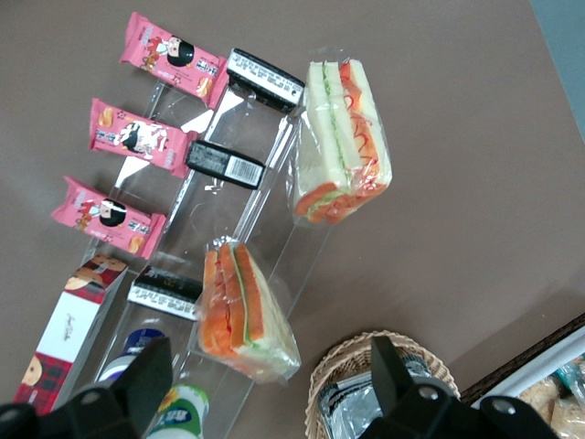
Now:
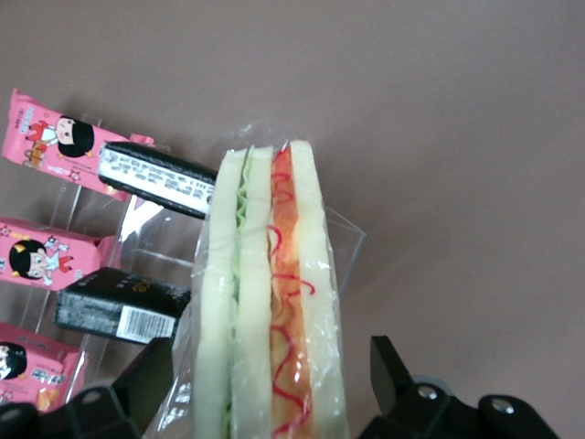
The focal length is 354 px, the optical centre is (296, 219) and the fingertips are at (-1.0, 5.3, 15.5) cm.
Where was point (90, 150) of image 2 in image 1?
[190, 62]
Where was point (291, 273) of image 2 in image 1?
[359, 116]
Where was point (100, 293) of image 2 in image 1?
[216, 146]
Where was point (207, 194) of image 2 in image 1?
[292, 89]
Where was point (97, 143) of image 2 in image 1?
[196, 58]
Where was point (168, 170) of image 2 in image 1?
[270, 71]
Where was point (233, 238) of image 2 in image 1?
[327, 99]
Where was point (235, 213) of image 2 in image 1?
[325, 89]
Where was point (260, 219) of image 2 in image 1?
[339, 93]
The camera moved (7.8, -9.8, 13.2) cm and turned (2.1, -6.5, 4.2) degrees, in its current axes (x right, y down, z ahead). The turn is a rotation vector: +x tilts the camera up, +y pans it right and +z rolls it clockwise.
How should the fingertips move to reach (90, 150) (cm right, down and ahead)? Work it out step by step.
Match in image 1: (190, 62)
Lens distortion: small
Without the rotation = (190, 62) rotated by (-2.1, 6.5, -4.2) degrees = (224, 88)
Shift in x = 224 − 90 = 134 px
Pixels from centre = 224 − 296 = -72 px
Depth = (focal length × move right − pixels from centre × move ahead) / shift = (354 × 7.8 − (-72) × 13.2) / 134 = (2761.2 − (-950.4)) / 134 = 3711.6 / 134 = 27.7 cm
Right of the camera ≈ -16.3 cm
Down from the camera ≈ -5.5 cm
Offset = (right, down, depth) − fingertips = (-16.3, -5.5, 27.7) − (-1.0, 5.3, 15.5) = (-15.3, -10.8, 12.2) cm
Would the fingertips close on that exact spot? no
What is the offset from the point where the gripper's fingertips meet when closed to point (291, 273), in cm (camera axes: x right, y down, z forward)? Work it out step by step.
Match in image 1: (359, 116)
Lens distortion: small
Without the rotation = (359, 116) rotated by (-2.1, 6.5, -4.2) degrees = (393, 122)
Shift in y = 122 − 273 = -151 px
Pixels from centre = 122 − 219 = -97 px
Depth = (focal length × move down − pixels from centre × move ahead) / shift = (354 × (-9.8) − (-97) × 13.2) / (-151) = (-3469.2 − (-1280.4)) / (-151) = -2188.8 / (-151) = 14.5 cm
Right of the camera = (x − centre x) × depth / focal length = (291 − 296) × 14.5 / 354 = -0.2 cm
Down from the camera = (y − centre y) × depth / focal length = (273 − 219) × 14.5 / 354 = 2.2 cm
Offset = (right, down, depth) − fingertips = (-0.2, 2.2, 14.5) − (-1.0, 5.3, 15.5) = (0.8, -3.1, -1.0) cm
Would the fingertips close on that exact spot? no
